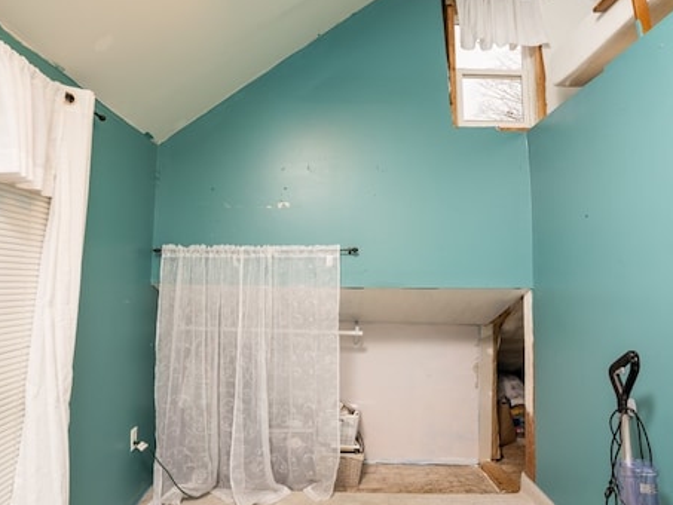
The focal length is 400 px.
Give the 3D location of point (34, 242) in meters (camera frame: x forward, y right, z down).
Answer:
(1.42, -1.07, -0.04)

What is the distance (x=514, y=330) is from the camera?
2895 mm

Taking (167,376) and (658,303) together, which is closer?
(658,303)

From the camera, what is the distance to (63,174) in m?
1.40

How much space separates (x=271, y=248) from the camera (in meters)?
2.33

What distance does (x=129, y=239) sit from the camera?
2.12 metres

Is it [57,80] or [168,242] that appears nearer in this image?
[57,80]

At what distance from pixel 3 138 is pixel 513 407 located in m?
3.35

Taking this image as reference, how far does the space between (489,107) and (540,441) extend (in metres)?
1.96

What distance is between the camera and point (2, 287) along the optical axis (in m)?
1.31

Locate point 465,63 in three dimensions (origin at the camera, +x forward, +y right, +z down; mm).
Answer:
(2470, 834, -1226)

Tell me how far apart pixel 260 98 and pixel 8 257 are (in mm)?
1596

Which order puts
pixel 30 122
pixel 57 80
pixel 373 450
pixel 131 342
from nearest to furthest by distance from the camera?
pixel 30 122
pixel 57 80
pixel 131 342
pixel 373 450

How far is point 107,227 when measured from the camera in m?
1.89

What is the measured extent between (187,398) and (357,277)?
3.85ft

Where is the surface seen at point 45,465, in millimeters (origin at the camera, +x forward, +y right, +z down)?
(1359, -954, 693)

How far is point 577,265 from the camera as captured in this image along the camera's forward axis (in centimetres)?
184

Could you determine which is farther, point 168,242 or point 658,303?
point 168,242

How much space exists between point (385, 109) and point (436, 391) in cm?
194

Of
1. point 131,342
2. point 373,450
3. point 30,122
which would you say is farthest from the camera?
point 373,450

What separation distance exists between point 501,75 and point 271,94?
1477mm

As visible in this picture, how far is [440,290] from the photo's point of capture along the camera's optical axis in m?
2.36

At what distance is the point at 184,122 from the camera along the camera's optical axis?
2421 mm
